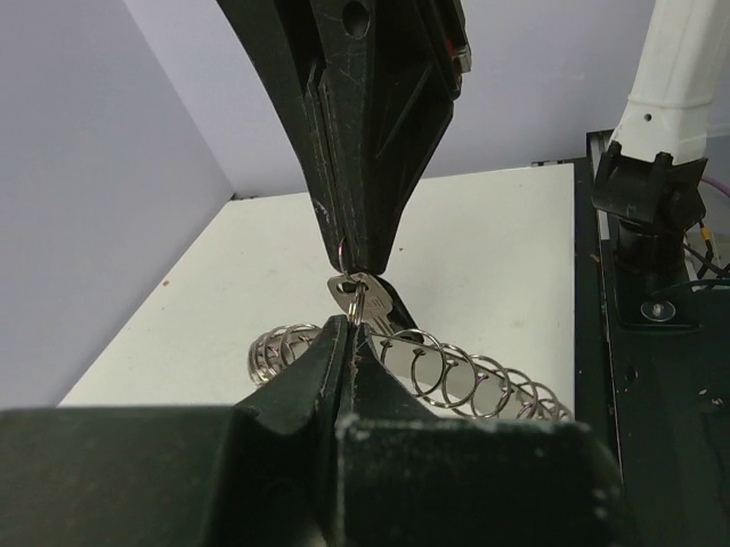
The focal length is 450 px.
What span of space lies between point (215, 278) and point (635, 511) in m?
0.67

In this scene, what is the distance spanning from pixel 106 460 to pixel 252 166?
1.00 metres

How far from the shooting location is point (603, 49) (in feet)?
2.05

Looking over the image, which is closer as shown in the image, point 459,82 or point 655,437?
point 459,82

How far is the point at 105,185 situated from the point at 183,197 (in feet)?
0.56

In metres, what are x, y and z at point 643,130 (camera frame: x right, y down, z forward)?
(0.250, -0.132, 0.395)

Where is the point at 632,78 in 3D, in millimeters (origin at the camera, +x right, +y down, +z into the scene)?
(390, -290, 640)

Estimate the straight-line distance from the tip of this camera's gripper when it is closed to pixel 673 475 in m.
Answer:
0.35

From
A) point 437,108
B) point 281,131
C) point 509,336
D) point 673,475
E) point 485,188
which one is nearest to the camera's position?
point 437,108

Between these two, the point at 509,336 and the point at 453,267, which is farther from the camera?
the point at 453,267

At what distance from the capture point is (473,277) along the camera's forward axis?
58.2 cm

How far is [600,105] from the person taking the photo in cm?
67.7

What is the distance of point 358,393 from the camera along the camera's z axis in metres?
0.09

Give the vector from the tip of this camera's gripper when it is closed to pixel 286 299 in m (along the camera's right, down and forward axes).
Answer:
(-0.109, 0.014, 0.525)

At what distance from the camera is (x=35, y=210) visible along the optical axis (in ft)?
2.13

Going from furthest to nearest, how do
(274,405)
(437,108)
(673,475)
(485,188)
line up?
(485,188)
(673,475)
(437,108)
(274,405)

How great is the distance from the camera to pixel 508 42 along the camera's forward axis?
25.79 inches

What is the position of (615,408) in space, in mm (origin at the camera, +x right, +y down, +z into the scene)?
(229, 118, 402)

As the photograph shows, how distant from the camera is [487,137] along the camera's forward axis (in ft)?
2.52

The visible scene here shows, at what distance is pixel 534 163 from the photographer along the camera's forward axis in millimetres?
765

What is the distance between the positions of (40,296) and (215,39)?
1.701 feet

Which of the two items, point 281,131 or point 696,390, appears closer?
point 696,390

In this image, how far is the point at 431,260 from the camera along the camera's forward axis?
2.080 ft

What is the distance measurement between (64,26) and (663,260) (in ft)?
2.94

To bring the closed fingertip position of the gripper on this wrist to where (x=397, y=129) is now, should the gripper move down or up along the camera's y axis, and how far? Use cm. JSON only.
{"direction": "up", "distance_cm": 6.9}

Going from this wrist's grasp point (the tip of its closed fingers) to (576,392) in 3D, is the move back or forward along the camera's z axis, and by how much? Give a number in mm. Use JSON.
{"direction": "forward", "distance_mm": 275}

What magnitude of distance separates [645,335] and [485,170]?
1.482ft
